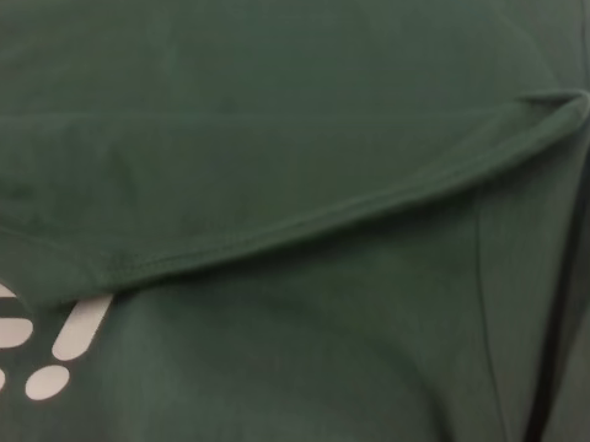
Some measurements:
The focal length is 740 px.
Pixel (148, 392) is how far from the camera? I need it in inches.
9.1 inches.

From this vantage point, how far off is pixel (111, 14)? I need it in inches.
14.5 inches.

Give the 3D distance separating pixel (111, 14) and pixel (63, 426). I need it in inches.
8.6 inches.

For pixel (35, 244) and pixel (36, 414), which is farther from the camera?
Pixel (35, 244).

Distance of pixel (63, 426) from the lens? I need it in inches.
8.9 inches.

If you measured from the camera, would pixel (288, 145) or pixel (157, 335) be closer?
Pixel (157, 335).

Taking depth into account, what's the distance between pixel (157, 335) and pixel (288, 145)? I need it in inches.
3.8 inches.

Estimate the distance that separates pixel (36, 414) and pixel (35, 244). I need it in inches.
2.7 inches.

